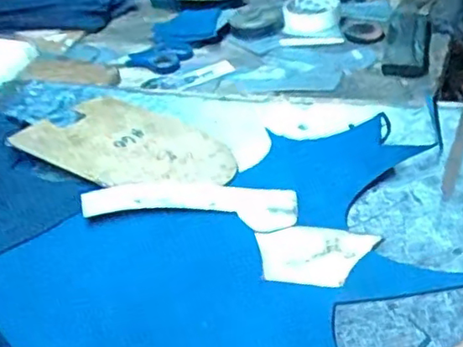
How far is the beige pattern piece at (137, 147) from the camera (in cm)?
66.1
